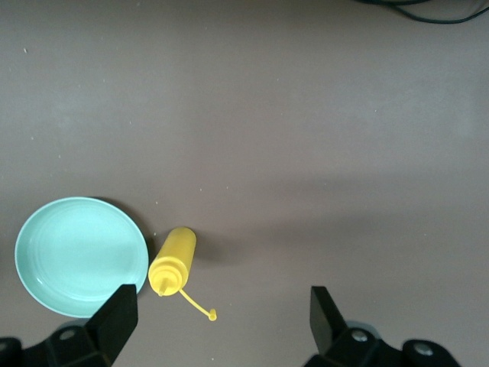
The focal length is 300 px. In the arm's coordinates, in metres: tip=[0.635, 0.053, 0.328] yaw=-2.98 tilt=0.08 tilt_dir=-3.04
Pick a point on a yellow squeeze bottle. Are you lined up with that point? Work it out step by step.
Yellow squeeze bottle: pixel (169, 271)
Spot straight below the gripper: (221, 197)
Offset right in the image ~ -0.064 m
Offset up in the image ~ -0.063 m
Image right, in the arm's axes = (cos(yaw), sin(yaw)) = (cos(-2.98), sin(-2.98)) = (-0.987, -0.161)
Image up, in the arm's axes = (-sin(yaw), cos(yaw)) = (0.161, -0.987)
Move = offset right * image right + offset up * image up = -0.064 * (-0.987, -0.161) + (-0.063) * (0.161, -0.987) = (0.053, 0.072) m
Target = tip + move = (0.635, 0.053) + (0.053, 0.072) = (0.688, 0.125) m
Length of the move = sqrt(0.053**2 + 0.072**2) = 0.089 m
Lined up (within 0.02 m)? 0.089 >= 0.02, so no
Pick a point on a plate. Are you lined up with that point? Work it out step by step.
Plate: pixel (80, 248)
Spot straight below the gripper: (221, 197)
Offset right in the image ~ -0.230 m
Offset up in the image ~ -0.076 m
Image right, in the arm's axes = (cos(yaw), sin(yaw)) = (cos(-2.98), sin(-2.98)) = (-0.987, -0.161)
Image up, in the arm's axes = (-sin(yaw), cos(yaw)) = (0.161, -0.987)
Move = offset right * image right + offset up * image up = -0.230 * (-0.987, -0.161) + (-0.076) * (0.161, -0.987) = (0.215, 0.112) m
Target = tip + move = (0.635, 0.053) + (0.215, 0.112) = (0.850, 0.165) m
Length of the move = sqrt(0.215**2 + 0.112**2) = 0.242 m
Lined up (within 0.02 m)? 0.242 >= 0.02, so no
